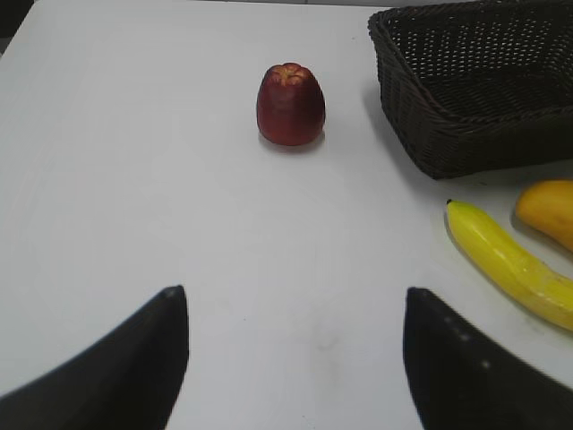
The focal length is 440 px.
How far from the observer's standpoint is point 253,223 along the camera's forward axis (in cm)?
41.6

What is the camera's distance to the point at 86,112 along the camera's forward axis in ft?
1.57

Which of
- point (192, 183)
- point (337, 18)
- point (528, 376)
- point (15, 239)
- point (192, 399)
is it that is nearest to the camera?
point (528, 376)

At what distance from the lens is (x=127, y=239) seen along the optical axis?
39.0cm

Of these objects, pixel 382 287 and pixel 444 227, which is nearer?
pixel 382 287

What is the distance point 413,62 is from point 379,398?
0.37 m

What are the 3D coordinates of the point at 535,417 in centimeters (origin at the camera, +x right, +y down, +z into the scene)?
(3.5, 3.1, 6.4)

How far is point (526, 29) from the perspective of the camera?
521 millimetres

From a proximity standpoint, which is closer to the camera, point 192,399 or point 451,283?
point 192,399

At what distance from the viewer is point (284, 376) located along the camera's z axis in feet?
1.10

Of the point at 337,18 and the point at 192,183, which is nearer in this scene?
the point at 192,183

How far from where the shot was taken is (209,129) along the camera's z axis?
487mm

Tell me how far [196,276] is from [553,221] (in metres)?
0.31

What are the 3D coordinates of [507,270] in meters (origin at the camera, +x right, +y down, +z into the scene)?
(0.177, 0.056, 0.360)

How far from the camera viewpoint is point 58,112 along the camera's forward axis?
1.558ft

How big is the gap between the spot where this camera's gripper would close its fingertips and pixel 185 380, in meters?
0.24

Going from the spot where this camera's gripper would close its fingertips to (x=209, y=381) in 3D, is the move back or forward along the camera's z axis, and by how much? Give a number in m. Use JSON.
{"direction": "forward", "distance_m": 0.206}

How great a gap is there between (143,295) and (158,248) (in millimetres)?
45

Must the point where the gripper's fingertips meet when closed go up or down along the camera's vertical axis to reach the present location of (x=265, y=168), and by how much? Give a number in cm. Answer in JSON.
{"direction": "up", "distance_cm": 6.8}

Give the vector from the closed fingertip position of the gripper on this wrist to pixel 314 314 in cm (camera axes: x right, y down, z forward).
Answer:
(1.9, 6.1, 24.7)

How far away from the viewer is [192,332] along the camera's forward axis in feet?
1.13

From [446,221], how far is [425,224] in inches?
0.85

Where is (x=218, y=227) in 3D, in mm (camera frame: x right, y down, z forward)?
(-66, 23, 409)

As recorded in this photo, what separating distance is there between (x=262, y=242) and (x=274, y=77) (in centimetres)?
16.3

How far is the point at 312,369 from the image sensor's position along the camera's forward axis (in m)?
0.34

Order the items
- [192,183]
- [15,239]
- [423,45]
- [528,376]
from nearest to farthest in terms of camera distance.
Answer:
[528,376] → [15,239] → [192,183] → [423,45]

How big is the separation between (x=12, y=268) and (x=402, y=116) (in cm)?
38.1
